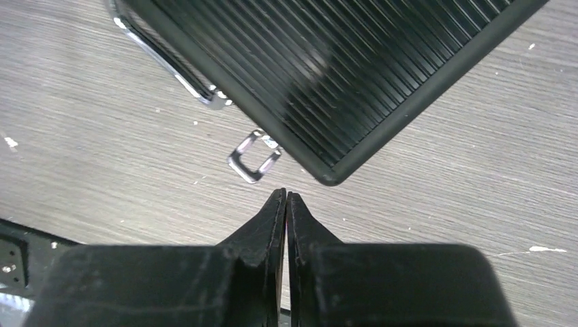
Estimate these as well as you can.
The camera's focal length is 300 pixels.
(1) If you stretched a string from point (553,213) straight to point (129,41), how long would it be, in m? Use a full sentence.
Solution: Point (553,213) and point (129,41) are 0.365 m apart.
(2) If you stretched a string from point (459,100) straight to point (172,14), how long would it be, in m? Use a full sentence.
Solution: Point (459,100) and point (172,14) are 0.199 m apart.
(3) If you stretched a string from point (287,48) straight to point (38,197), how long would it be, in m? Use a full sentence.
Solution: Point (287,48) and point (38,197) are 0.317 m apart.
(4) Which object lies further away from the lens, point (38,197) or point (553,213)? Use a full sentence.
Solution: Looking at point (38,197) and point (553,213), the one further back is point (38,197).
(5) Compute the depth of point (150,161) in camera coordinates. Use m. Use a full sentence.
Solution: Point (150,161) has a depth from the camera of 0.271 m.
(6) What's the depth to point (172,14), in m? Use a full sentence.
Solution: Measured from the camera, point (172,14) is 0.163 m away.
